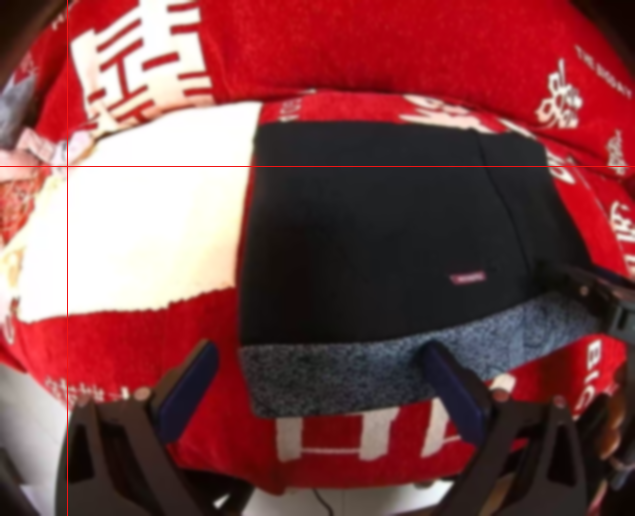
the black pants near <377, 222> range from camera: 4.9 inches.
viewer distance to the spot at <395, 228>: 4.8 inches.
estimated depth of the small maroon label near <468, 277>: 4.4 inches.
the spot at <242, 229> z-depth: 7.9 inches.
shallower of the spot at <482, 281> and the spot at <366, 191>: The spot at <482, 281>.
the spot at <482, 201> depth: 4.9 inches.
